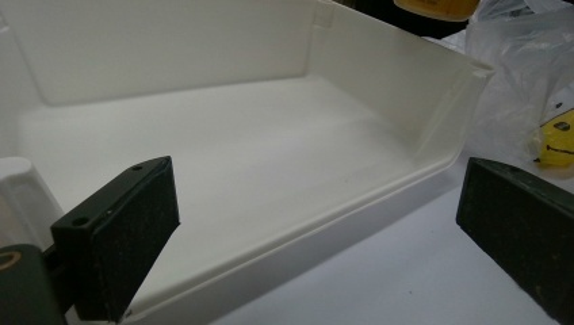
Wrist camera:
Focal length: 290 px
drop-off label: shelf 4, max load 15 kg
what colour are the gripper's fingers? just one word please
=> black
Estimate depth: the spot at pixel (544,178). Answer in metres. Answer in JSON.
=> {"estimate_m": 0.256}
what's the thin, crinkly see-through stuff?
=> it looks like a clear plastic bag.
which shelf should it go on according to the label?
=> it should go on shelf 4.
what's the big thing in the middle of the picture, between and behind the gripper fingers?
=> it's an empty white plastic tray with raised sides.
